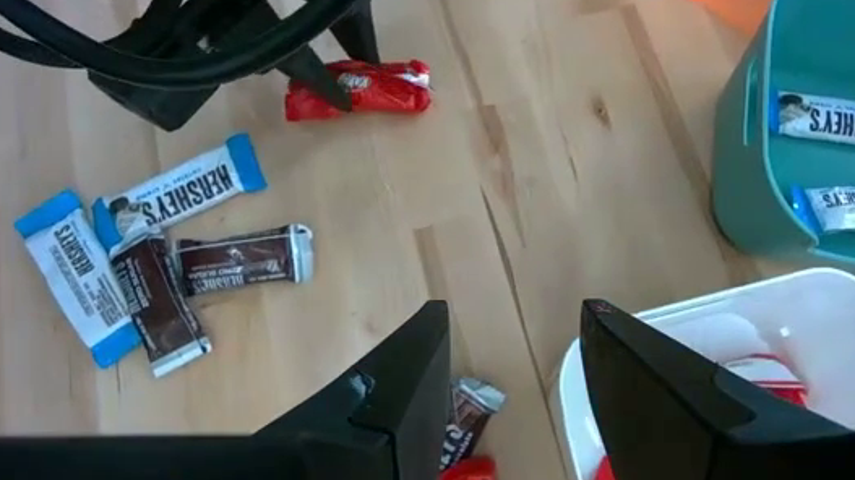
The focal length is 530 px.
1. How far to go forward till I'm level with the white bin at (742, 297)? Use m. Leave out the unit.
0.105
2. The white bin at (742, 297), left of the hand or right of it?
right
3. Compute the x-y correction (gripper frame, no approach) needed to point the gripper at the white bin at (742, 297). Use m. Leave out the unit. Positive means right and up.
0.102, -0.046
